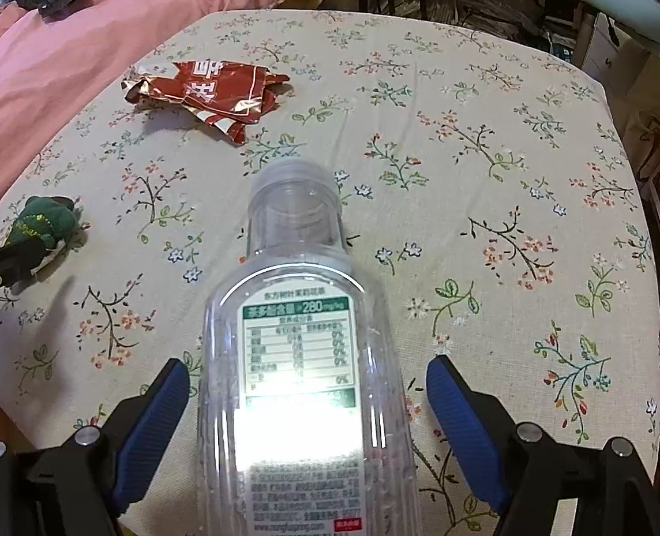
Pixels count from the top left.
What's the straight distance from the flowered cloth located at (479, 115) over to the surface at (277, 18)? Measure in cm. No need to be exact. Spell it out. If it isn't there, say "absent". twenty-eight centimetres
Along the viewing direction, how far away is the surface at (461, 269)? Measure in cm. No need to be exact. Spell it out. sixteen centimetres
Can you see whether the surface at (228, 32) or the surface at (240, 187) is farther from the camera? the surface at (228, 32)
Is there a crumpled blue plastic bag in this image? no
